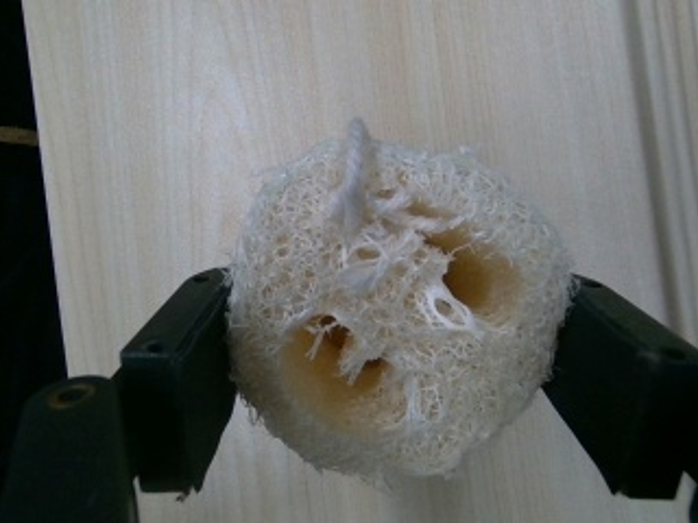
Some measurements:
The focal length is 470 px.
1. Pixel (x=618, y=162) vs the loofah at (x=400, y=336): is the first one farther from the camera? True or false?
true
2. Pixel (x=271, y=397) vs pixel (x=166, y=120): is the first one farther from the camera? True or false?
false
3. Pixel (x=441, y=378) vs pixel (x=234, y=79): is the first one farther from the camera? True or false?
false
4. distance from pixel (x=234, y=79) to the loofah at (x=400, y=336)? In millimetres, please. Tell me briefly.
130 millimetres
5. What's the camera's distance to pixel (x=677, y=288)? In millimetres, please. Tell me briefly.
150 millimetres.
